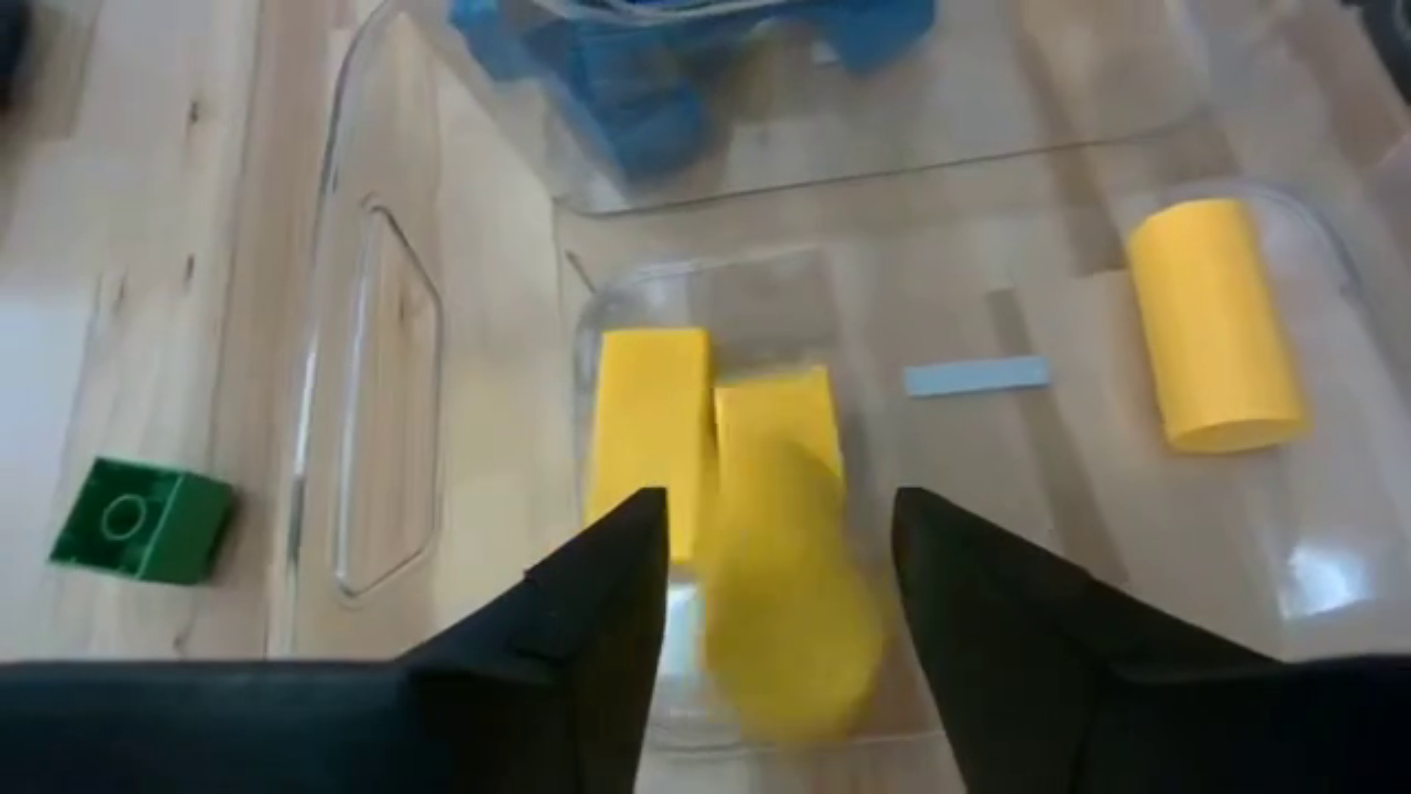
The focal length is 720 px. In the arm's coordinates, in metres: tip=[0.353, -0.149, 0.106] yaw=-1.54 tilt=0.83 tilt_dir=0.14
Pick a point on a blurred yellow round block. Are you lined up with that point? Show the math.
Blurred yellow round block: at (785, 596)
Where the gripper would land if lowered straight down: (788, 607)
Error right in the image ≈ -0.001 m
Error up in the image ≈ 0.002 m
Image right, in the arm's axes = (cos(yaw), sin(yaw)) = (cos(-1.54), sin(-1.54)) = (0.031, -1.000)
Image up, in the arm's axes = (-sin(yaw), cos(yaw)) = (1.000, 0.031)
Move = error right · image right + error up · image up = -0.001 · (0.031, -1.000) + 0.002 · (1.000, 0.031) = (0.002, 0.001) m
Target = tip + move = (0.353, -0.149) + (0.002, 0.001) = (0.355, -0.148) m
Distance to move = √(0.002² + 0.001²) = 0.002 m
Lined up (within 0.02 m)? 0.002 < 0.02, so yes
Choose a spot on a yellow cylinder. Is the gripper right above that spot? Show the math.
Yellow cylinder: at (1211, 320)
Where the gripper would land if lowered straight down: (788, 607)
Error right in the image ≈ 0.113 m
Error up in the image ≈ 0.070 m
Image right, in the arm's axes = (cos(yaw), sin(yaw)) = (cos(-1.54), sin(-1.54)) = (0.031, -1.000)
Image up, in the arm's axes = (-sin(yaw), cos(yaw)) = (1.000, 0.031)
Move = error right · image right + error up · image up = 0.113 · (0.031, -1.000) + 0.070 · (1.000, 0.031) = (0.074, -0.111) m
Target = tip + move = (0.353, -0.149) + (0.074, -0.111) = (0.427, -0.260) m
Distance to move = √(0.074² + (-0.111)²) = 0.133 m
Lined up (within 0.02 m)? 0.133 ≥ 0.02, so no
